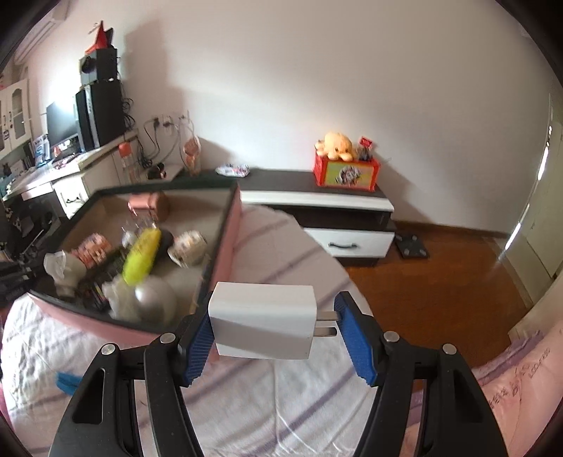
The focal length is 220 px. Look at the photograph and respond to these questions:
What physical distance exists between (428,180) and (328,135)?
0.856 meters

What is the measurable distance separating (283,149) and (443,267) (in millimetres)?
1340

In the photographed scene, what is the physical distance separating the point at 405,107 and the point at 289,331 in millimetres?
1390

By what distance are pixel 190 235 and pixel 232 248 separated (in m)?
0.052

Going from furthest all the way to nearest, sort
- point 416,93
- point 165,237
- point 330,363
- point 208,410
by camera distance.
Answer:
point 416,93
point 165,237
point 330,363
point 208,410

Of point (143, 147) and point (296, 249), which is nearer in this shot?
point (296, 249)

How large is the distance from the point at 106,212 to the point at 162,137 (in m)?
0.988

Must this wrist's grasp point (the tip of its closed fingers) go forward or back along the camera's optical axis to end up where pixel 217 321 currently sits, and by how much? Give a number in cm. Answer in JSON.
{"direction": "back", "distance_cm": 3.7}

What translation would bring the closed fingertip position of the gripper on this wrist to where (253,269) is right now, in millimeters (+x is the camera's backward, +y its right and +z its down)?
(-110, -28, -5)

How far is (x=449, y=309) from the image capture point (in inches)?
37.44

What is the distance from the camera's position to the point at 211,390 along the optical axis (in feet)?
0.455

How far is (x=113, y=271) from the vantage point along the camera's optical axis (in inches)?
8.02

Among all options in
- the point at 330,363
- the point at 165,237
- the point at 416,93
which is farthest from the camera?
the point at 416,93

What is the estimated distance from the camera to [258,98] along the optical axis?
957 millimetres

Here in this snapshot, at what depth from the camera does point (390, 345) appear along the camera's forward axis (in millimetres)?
66

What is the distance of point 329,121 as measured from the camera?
40.80 inches

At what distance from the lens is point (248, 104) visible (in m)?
0.980

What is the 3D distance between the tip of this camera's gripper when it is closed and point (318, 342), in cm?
7.9

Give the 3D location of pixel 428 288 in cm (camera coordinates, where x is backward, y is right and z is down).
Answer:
(-107.2, 92.7, 29.3)

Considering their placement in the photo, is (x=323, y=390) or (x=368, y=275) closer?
(x=323, y=390)

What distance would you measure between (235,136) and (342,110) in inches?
24.13

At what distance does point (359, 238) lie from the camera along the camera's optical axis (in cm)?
105.7

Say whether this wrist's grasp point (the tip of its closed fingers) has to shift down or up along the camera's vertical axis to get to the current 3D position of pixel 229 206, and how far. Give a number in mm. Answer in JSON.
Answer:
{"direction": "up", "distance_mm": 77}

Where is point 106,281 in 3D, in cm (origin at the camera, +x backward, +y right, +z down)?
(-19.1, -19.9, 4.7)

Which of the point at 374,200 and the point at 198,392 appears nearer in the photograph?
the point at 198,392

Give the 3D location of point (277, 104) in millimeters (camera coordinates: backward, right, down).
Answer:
(-982, 1, -716)

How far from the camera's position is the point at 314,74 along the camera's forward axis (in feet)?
2.845
